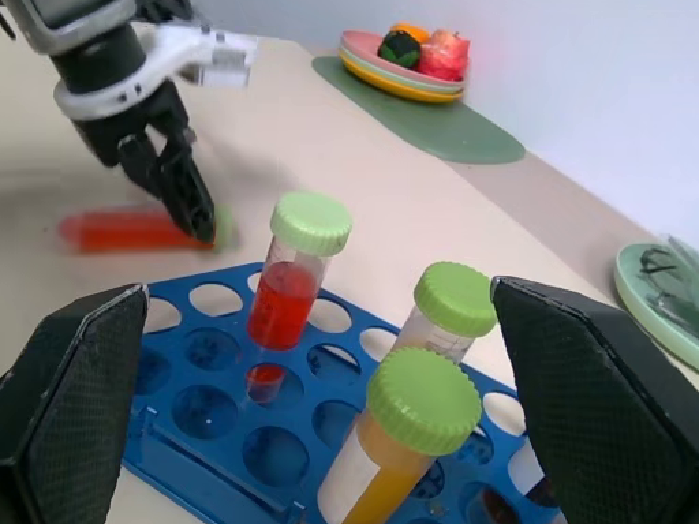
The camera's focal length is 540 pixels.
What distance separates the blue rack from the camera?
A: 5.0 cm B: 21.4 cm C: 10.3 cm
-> B
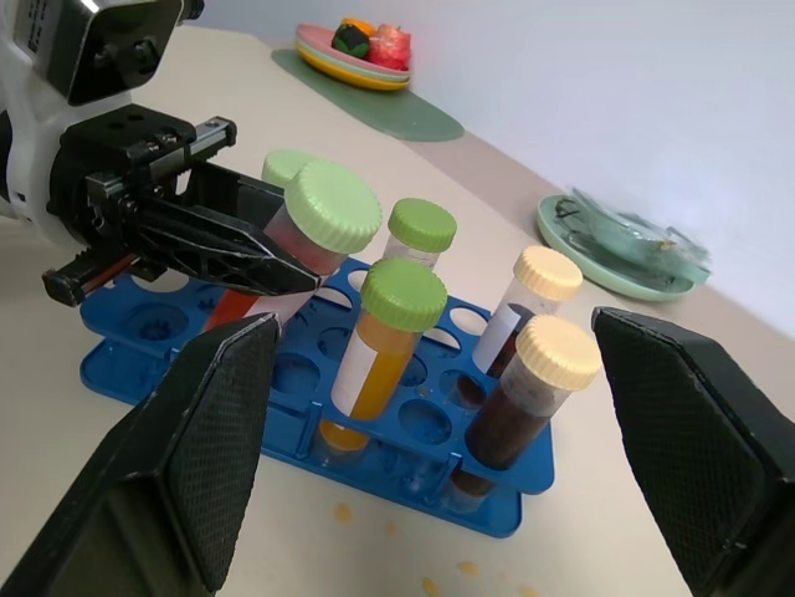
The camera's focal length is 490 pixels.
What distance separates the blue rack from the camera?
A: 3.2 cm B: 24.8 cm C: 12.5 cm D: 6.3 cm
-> B
